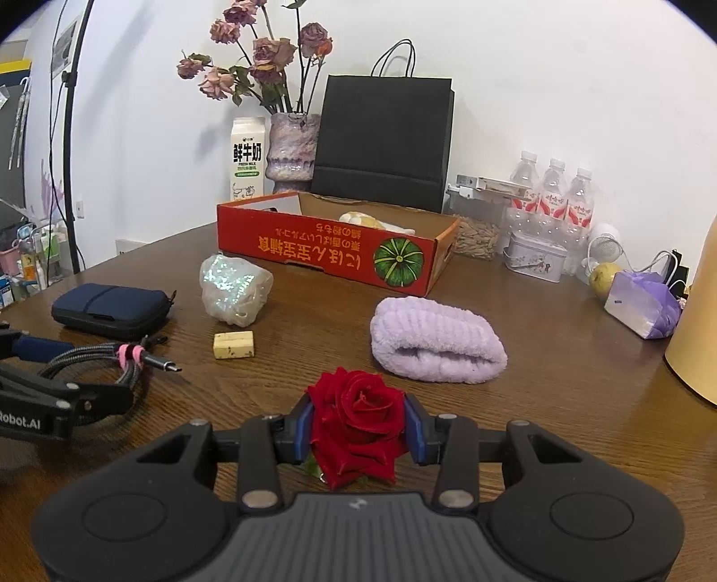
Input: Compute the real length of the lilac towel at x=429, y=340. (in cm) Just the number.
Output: 10.1
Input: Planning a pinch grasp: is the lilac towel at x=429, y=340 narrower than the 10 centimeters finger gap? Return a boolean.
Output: True
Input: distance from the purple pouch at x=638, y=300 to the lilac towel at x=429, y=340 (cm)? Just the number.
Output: 38.8
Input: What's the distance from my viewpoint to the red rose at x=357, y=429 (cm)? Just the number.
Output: 12.1
